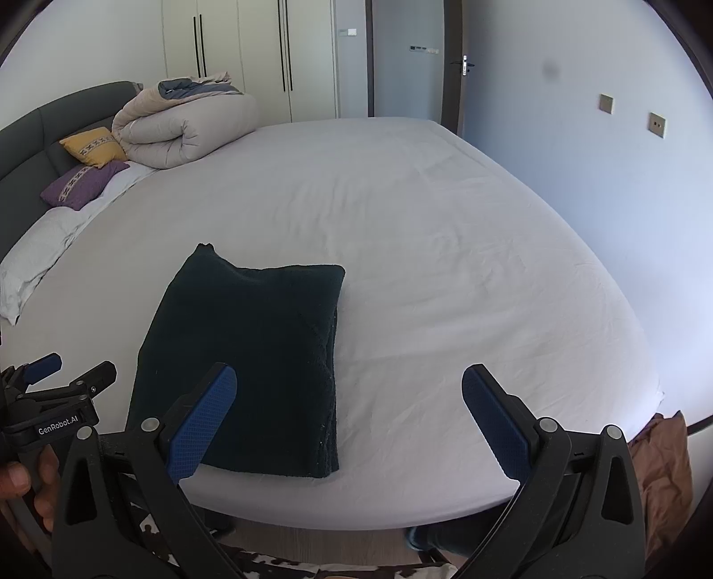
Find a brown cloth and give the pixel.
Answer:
(664, 472)

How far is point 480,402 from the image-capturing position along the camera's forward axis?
0.304ft

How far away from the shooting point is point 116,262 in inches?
15.34

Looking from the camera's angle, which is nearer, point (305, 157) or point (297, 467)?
point (297, 467)

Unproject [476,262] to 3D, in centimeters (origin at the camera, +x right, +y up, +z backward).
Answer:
(15.4, 3.5, -32.8)

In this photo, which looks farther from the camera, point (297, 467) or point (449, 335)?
point (449, 335)

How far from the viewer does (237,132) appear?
41.67 inches

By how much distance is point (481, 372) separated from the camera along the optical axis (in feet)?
0.325

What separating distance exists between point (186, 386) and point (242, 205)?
396 mm

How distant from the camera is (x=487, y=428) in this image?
8.5 centimetres

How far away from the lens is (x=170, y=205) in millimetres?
554

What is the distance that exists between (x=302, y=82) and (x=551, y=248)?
2.166m

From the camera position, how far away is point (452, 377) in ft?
0.719

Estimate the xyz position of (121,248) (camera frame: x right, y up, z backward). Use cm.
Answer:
(-48.6, 8.9, -42.9)

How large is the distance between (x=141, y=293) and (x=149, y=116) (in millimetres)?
1069

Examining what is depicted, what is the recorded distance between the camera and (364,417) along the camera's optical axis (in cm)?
20.0

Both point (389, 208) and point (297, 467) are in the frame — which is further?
point (389, 208)

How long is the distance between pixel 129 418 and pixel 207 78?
1.445m
